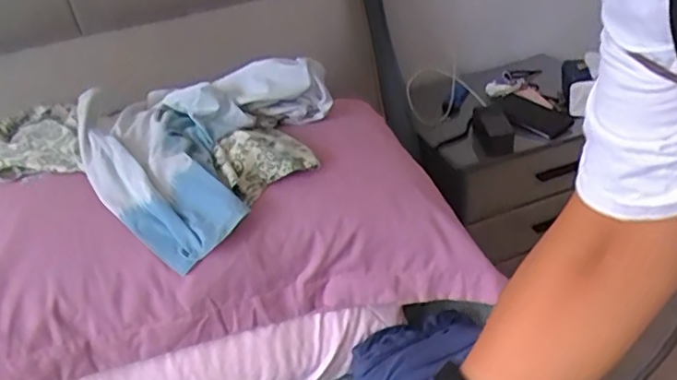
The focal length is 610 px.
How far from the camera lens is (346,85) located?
1.111m

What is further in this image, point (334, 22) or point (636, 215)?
point (334, 22)

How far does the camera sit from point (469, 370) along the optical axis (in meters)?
0.413

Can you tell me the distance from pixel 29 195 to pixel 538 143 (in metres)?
0.951

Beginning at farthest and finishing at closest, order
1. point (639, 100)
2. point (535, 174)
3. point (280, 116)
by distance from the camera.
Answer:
point (535, 174)
point (280, 116)
point (639, 100)

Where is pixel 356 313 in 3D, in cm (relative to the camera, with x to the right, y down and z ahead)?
(2.4, 16.7, 82.3)

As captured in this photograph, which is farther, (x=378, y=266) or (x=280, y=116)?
(x=280, y=116)

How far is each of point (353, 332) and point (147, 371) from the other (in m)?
0.269

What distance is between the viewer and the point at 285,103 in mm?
872

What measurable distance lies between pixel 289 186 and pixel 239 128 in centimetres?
12.0

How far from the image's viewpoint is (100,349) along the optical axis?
2.284ft

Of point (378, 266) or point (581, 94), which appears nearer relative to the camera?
point (378, 266)

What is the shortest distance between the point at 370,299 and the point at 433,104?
66.4 cm

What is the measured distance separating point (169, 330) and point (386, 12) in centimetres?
81.2

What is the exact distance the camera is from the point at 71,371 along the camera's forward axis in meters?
0.688

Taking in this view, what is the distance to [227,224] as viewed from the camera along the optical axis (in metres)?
0.703

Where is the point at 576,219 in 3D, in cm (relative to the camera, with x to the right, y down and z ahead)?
(15.6, 2.0, 40.0)

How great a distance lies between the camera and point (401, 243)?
0.791 meters

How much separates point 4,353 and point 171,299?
180 mm

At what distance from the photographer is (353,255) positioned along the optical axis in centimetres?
77.8

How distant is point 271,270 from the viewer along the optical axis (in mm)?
759

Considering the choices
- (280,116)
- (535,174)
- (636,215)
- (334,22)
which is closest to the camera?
(636,215)

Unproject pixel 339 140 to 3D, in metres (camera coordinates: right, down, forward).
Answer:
(0.002, -0.071, 0.867)
